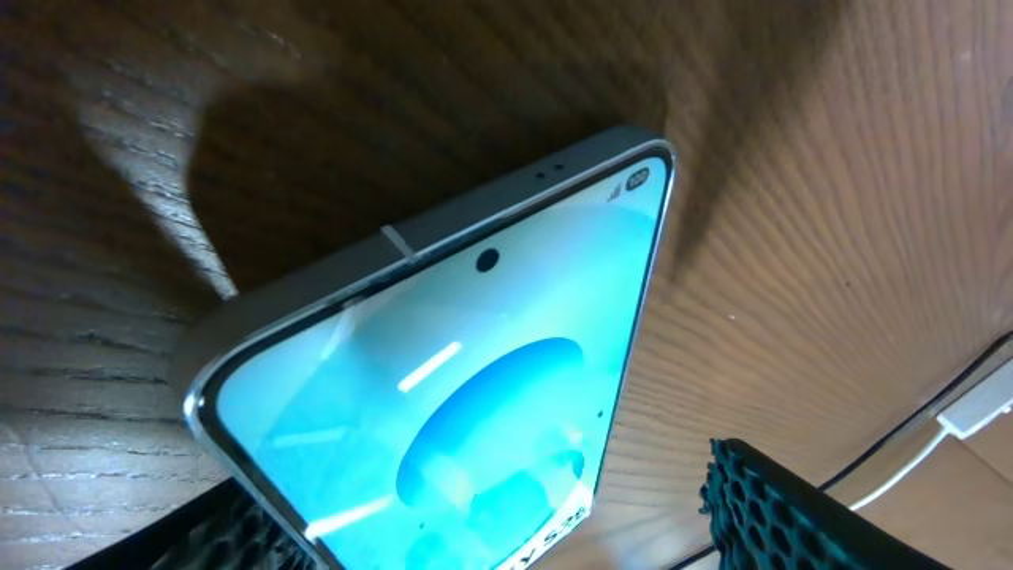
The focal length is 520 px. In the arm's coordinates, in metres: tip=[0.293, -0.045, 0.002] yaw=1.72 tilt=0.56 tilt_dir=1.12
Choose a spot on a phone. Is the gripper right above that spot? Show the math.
Phone: pixel (402, 380)
Where the gripper would land: (495, 447)
Offset right in the image ≈ -0.015 m
Offset up in the image ≈ 0.031 m
Image right, in the arm's axes = (cos(yaw), sin(yaw)) = (cos(1.72), sin(1.72)) = (-0.149, 0.989)
Image up, in the arm's axes = (-sin(yaw), cos(yaw)) = (-0.989, -0.149)
Move = offset right × image right + offset up × image up = -0.015 × (-0.149, 0.989) + 0.031 × (-0.989, -0.149) = (-0.028, -0.019) m
New position = tip + move = (0.293, -0.045) + (-0.028, -0.019) = (0.265, -0.064) m
Distance to move = √((-0.028)² + (-0.019)²) = 0.034 m
Lined up (within 0.02 m)? 0.034 ≥ 0.02, so no
